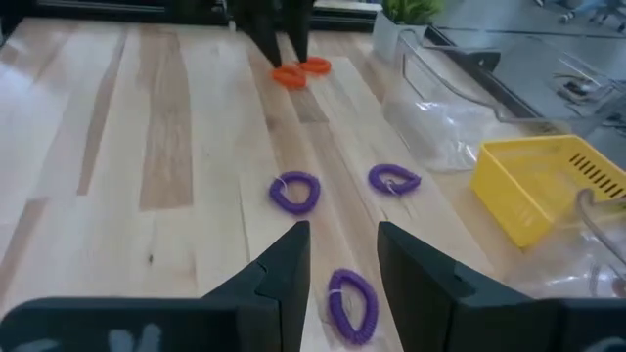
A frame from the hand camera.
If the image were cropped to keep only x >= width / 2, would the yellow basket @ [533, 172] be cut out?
no
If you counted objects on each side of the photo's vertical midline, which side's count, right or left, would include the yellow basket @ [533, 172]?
right
